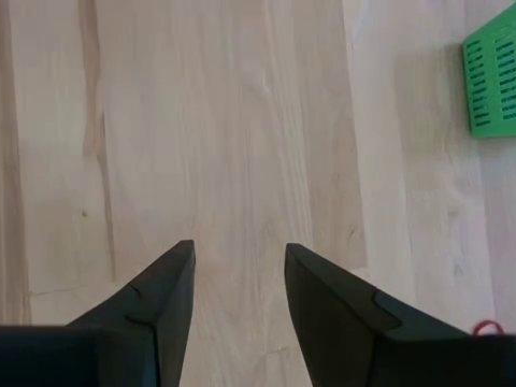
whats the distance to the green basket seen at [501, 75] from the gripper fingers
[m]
0.307

